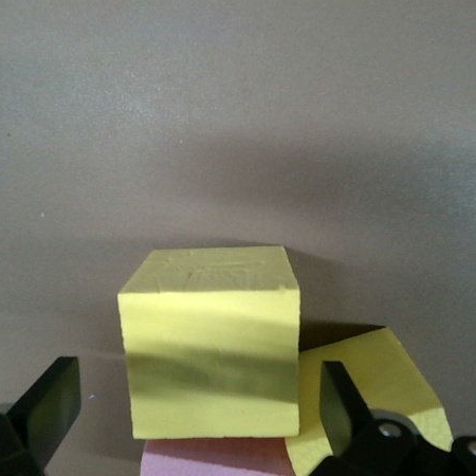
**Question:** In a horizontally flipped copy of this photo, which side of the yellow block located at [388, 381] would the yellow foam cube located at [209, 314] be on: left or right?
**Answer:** right

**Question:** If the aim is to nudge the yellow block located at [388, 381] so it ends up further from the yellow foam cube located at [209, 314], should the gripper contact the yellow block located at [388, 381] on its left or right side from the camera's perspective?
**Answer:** left

